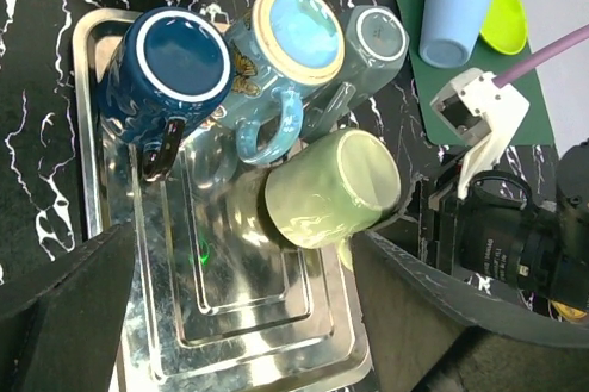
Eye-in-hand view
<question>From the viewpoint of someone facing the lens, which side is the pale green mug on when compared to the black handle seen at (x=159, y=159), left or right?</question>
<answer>Left.</answer>
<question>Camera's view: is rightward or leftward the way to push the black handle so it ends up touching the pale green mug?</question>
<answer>Rightward.</answer>
